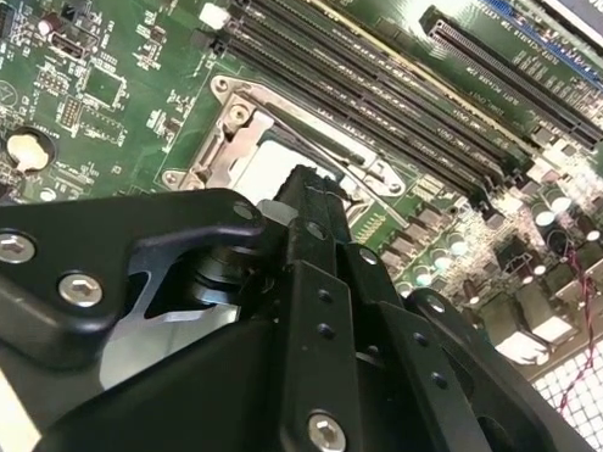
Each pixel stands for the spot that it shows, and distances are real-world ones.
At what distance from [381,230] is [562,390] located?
0.383ft

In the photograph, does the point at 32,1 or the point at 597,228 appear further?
the point at 597,228

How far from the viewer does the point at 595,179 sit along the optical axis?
22.7 cm

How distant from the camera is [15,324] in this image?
0.064 metres

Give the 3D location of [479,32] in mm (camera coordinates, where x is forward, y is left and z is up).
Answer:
(191, -69, 76)

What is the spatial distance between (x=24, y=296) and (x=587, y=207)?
24.5 cm

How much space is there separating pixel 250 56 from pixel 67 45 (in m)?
0.073

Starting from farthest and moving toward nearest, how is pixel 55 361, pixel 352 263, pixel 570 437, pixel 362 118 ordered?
pixel 362 118 > pixel 352 263 > pixel 570 437 > pixel 55 361

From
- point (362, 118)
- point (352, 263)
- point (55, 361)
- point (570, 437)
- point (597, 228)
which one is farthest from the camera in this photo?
point (597, 228)

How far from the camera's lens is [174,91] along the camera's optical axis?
8.30 inches

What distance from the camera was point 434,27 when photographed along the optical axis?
0.181 metres

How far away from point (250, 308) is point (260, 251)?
0.043 feet

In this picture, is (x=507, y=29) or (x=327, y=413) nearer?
(x=327, y=413)

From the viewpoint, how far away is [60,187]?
244 mm

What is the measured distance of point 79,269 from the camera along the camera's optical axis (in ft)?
0.233

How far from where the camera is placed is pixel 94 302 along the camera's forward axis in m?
0.068

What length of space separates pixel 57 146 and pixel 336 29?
5.67 inches

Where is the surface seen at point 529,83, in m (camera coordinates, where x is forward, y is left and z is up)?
(0.191, -0.089, 0.056)

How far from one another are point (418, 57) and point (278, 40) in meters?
0.057

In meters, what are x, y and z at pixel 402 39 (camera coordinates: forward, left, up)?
(0.193, -0.040, 0.074)

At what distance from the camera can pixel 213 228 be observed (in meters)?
0.099

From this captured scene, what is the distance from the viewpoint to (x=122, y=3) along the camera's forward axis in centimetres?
19.0

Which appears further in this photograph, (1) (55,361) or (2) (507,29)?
(2) (507,29)
